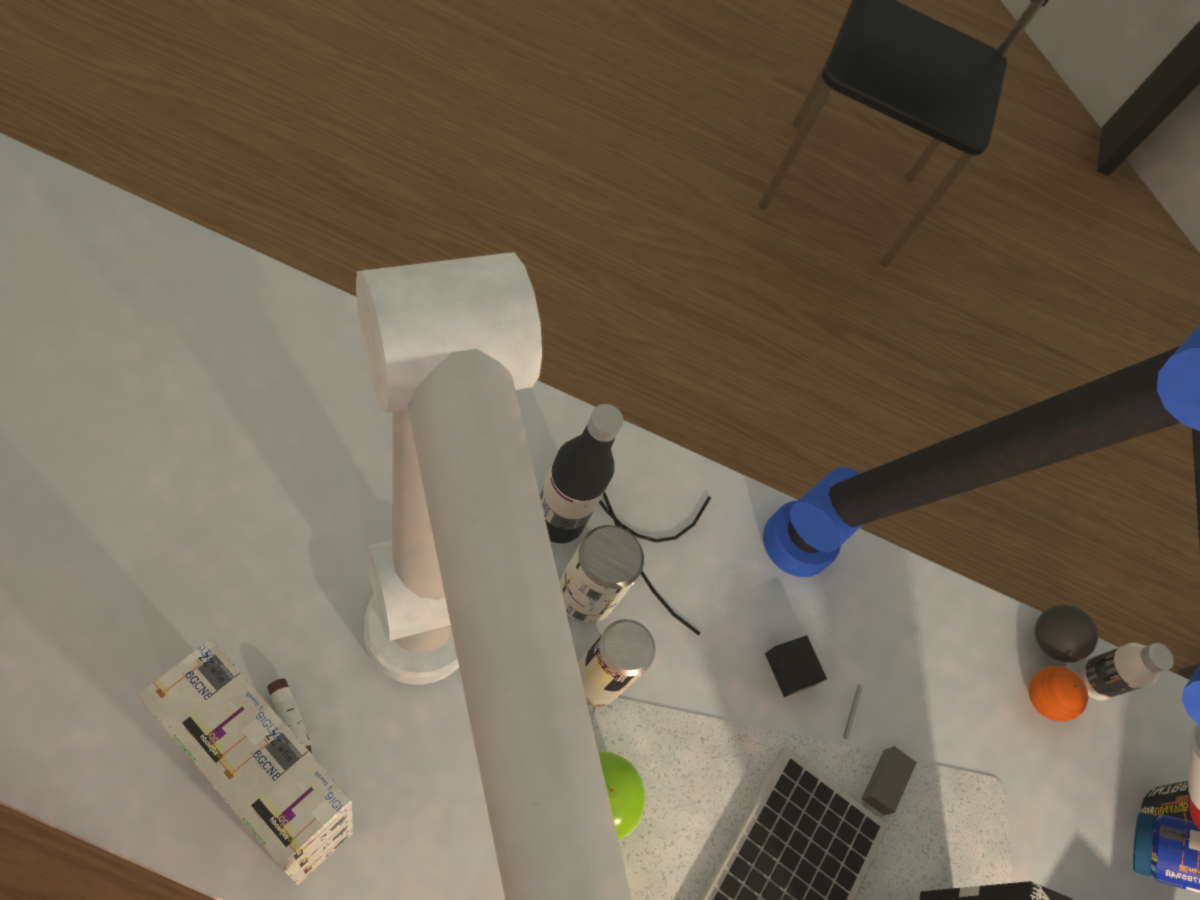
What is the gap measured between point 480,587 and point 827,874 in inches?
24.19

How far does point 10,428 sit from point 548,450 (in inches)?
21.98

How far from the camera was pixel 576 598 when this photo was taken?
0.94m

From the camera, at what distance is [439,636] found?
34.21 inches

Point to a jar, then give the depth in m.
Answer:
(1168,850), 0.861 m

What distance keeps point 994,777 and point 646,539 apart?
46.1 centimetres

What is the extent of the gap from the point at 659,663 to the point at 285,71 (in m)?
2.10

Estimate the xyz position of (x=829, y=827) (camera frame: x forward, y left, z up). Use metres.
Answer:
(0.931, -0.231, -0.379)

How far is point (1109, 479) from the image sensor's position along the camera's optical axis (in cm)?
244.5

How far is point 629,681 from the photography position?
860mm

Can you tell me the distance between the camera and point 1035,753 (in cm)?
104.2

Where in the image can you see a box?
(252, 759)

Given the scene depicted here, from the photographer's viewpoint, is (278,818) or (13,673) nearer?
(278,818)

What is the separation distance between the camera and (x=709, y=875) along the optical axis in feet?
2.95

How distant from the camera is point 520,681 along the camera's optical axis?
47.9 centimetres

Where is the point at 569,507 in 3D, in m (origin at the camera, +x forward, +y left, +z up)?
(0.944, 0.031, -0.059)

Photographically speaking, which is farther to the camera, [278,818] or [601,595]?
[601,595]

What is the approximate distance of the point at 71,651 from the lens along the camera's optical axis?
86.3 cm
